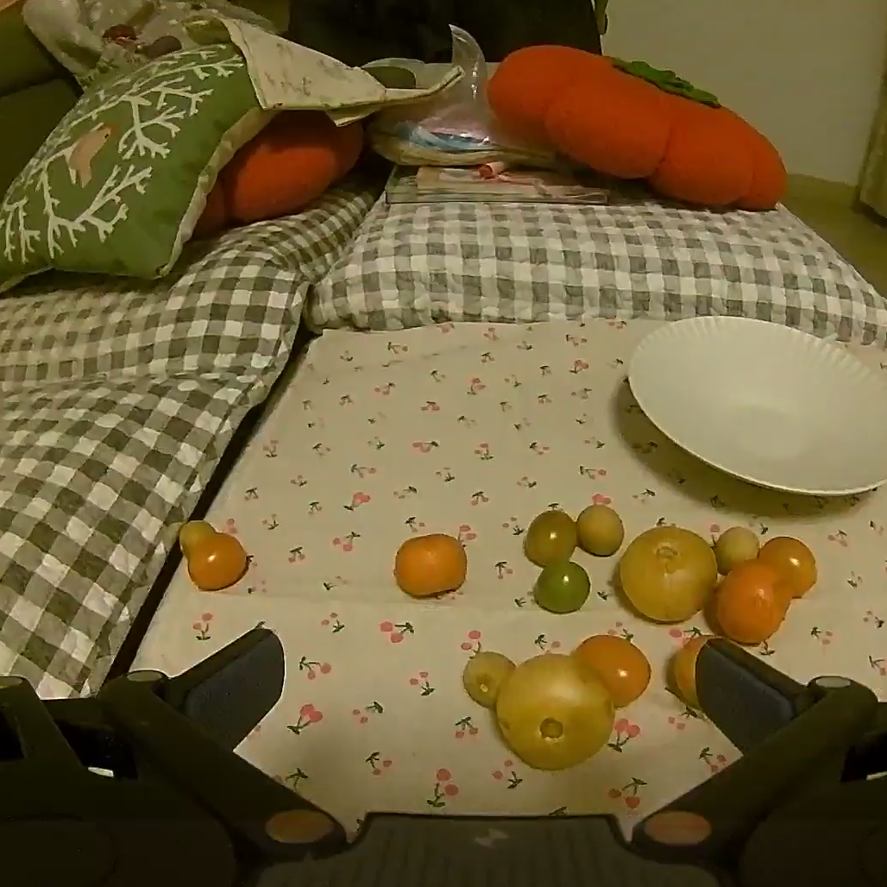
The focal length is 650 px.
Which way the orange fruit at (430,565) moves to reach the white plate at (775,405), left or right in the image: right.
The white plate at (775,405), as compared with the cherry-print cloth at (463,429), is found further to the right in the image.
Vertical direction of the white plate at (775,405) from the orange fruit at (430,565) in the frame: up
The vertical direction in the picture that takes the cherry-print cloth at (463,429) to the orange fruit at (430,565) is down.
